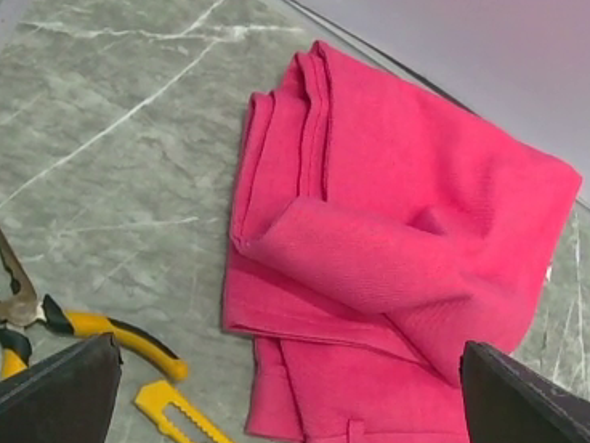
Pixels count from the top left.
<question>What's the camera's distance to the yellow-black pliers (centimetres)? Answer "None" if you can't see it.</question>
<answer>Approximately 36.6 cm</answer>
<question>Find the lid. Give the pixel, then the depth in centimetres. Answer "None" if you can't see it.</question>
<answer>None</answer>
